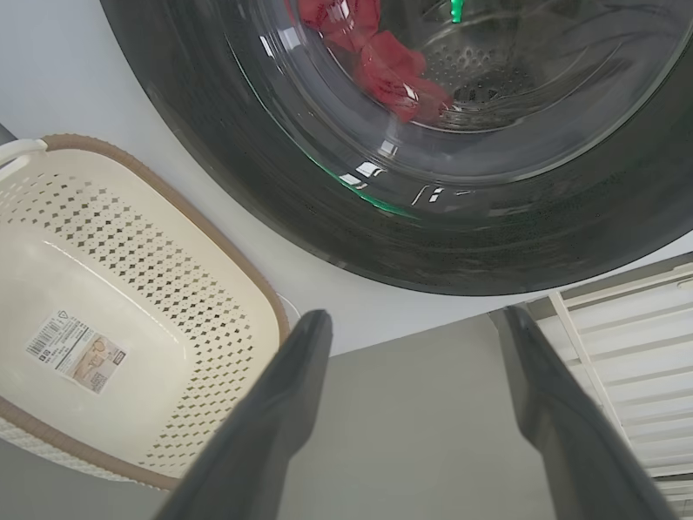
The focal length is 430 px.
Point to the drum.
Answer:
(484, 70)

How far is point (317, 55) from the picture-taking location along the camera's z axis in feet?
1.22

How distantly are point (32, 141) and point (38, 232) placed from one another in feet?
0.52

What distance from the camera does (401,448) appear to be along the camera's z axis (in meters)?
0.91

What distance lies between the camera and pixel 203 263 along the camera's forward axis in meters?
0.49

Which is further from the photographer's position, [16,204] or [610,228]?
[16,204]

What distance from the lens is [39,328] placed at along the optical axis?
44.7cm

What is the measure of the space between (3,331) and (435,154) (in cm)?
42.9

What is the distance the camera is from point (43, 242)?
478 mm

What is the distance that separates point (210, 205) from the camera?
0.47 meters

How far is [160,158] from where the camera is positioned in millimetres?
457

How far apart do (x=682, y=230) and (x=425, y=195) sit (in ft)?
0.69

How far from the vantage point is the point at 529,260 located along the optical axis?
0.35 metres

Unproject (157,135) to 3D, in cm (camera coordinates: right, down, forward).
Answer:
(-17.9, -11.9, 44.2)

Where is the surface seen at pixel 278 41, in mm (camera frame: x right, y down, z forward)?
(-54, -177, 361)

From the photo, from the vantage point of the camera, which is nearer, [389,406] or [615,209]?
[615,209]

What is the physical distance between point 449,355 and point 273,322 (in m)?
0.86
